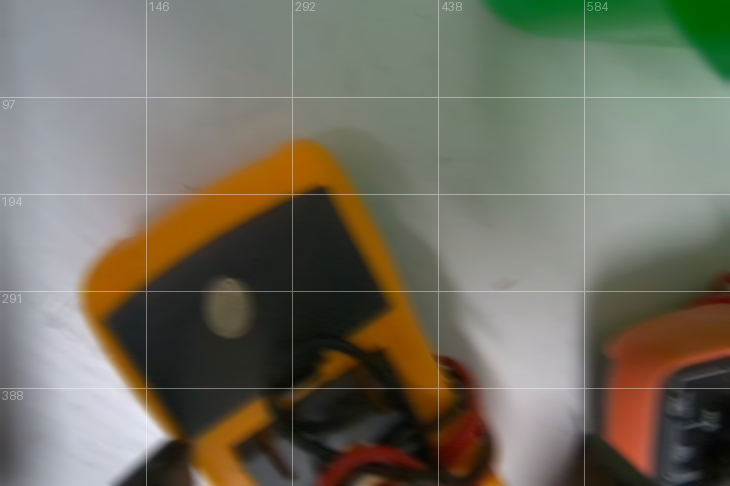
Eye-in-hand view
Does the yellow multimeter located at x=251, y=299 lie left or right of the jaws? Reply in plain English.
Measured against the claw, the yellow multimeter located at x=251, y=299 lies left.
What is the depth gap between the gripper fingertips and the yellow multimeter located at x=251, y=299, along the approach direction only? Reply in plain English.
Measured along the approach axis, the fingertips are short of the yellow multimeter located at x=251, y=299 by 0.011 meters.
